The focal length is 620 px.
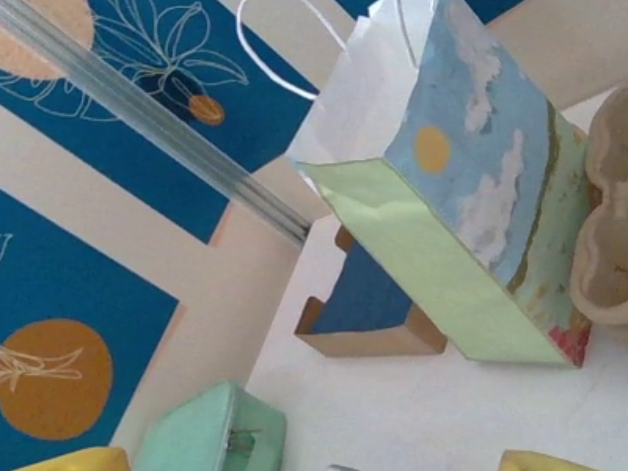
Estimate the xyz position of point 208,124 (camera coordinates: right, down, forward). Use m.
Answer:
(-0.170, -0.177, 0.998)

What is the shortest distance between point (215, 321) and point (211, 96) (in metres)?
0.352

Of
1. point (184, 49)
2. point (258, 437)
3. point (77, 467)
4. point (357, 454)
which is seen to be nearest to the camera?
point (77, 467)

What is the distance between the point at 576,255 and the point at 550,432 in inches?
5.68

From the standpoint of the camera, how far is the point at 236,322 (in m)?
1.014

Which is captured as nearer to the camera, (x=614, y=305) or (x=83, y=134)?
(x=614, y=305)

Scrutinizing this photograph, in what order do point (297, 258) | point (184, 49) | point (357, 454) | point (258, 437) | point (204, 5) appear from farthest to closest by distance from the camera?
1. point (297, 258)
2. point (184, 49)
3. point (204, 5)
4. point (258, 437)
5. point (357, 454)

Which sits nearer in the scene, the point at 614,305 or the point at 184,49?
the point at 614,305

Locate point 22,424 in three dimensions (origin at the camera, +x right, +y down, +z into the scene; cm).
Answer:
(-37.6, 24.4, 77.8)

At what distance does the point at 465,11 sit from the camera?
1.512 ft

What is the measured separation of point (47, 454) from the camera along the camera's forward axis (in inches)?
31.28

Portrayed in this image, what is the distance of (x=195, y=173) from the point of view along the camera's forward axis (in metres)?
1.042

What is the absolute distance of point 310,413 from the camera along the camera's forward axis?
2.455 feet

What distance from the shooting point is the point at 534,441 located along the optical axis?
0.487 meters

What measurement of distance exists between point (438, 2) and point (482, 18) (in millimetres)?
278

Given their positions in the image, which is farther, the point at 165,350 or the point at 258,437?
the point at 165,350

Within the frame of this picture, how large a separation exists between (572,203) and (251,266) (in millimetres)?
665

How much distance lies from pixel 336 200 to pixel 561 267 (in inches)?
7.03

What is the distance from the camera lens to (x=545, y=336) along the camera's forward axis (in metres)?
0.467

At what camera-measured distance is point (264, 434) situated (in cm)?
72.2

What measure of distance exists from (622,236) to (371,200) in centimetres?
18.9

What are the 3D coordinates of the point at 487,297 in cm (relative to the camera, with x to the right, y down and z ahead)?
(12.7, 4.6, 45.2)

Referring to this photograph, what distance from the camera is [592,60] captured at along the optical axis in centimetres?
69.0
